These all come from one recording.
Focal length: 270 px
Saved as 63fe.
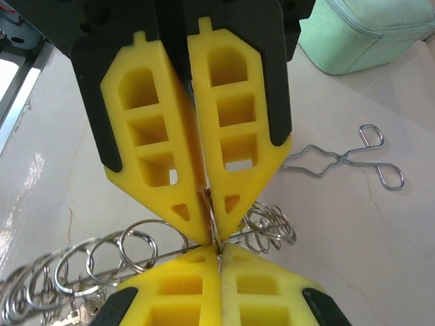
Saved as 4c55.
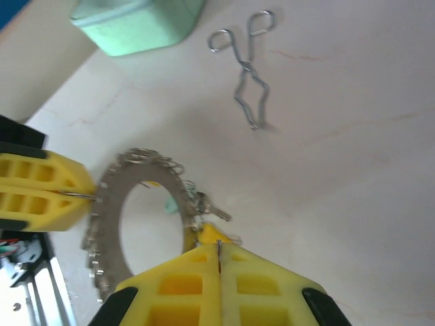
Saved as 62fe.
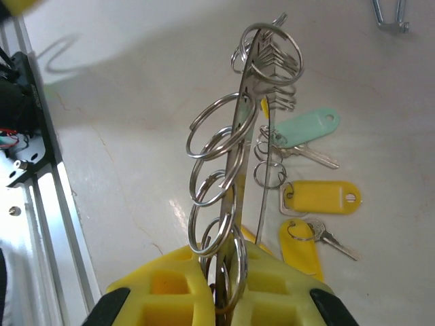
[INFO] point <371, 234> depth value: 7 in.
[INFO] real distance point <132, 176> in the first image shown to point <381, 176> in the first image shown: 15 in.
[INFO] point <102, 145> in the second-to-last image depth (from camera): 17 in.
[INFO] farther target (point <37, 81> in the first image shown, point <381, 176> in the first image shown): Point <381, 176> in the first image shown.
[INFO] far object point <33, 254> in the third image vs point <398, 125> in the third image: Point <33, 254> in the third image.
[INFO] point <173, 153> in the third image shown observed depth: 9 in.
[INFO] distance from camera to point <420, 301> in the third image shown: 6 in.
